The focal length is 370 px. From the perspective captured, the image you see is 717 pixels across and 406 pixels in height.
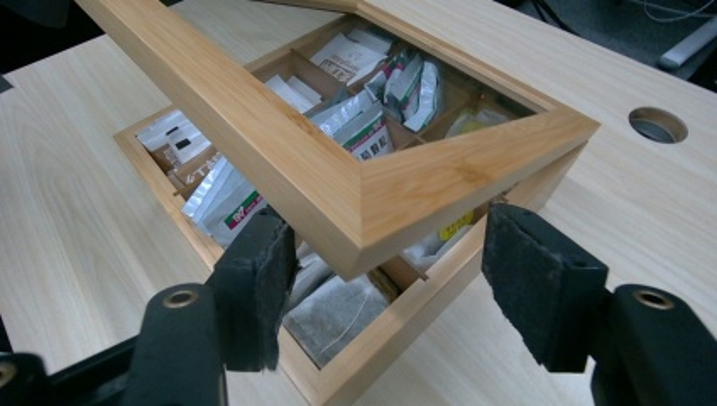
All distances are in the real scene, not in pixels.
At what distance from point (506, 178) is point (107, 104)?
1.381 feet

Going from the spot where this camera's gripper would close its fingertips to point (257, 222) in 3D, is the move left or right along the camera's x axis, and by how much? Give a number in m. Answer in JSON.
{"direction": "left", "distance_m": 0.032}

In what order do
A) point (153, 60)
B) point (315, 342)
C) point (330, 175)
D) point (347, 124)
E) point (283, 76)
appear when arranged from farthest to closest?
1. point (283, 76)
2. point (347, 124)
3. point (315, 342)
4. point (153, 60)
5. point (330, 175)

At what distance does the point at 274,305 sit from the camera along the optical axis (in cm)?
7.6

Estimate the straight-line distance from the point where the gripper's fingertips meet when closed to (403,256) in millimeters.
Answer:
91

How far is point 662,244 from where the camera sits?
0.28m

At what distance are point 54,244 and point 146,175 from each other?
0.436ft

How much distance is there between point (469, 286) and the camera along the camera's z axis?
0.858 ft

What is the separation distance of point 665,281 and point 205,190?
31.6 cm

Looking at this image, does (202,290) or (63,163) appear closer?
(202,290)

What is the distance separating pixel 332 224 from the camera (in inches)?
2.97

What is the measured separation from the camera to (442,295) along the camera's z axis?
0.666 ft

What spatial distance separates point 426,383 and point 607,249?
171mm

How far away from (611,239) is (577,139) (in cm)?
11.4

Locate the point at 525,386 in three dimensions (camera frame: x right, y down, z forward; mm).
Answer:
(103, 113, 224)

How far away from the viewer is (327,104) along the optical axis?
0.26 meters

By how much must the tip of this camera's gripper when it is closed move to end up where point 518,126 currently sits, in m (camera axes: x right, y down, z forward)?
(0.075, -0.046, 0.078)

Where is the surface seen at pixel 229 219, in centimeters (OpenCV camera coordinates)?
(-7.3, 0.9, 20.7)

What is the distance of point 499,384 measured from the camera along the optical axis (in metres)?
0.23

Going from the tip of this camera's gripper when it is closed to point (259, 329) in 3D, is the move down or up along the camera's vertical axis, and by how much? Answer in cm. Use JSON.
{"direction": "down", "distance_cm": 1.7}

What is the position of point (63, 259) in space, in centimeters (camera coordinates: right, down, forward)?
(-23.0, 4.5, 28.4)

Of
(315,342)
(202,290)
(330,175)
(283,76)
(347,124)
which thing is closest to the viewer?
(202,290)

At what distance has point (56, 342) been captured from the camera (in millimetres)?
249

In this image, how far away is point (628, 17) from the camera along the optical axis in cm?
158.1

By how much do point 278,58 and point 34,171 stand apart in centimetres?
25.3

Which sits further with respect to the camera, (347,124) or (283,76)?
(283,76)
